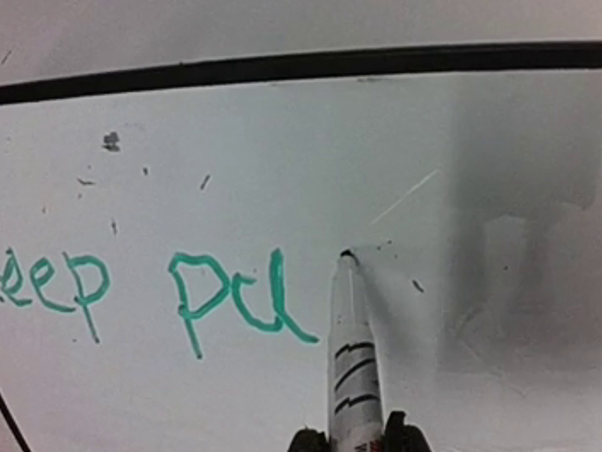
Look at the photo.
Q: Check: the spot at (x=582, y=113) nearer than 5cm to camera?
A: No
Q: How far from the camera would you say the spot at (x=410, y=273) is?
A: Approximately 14.7cm.
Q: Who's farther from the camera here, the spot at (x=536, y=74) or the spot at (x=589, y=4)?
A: The more distant is the spot at (x=589, y=4).
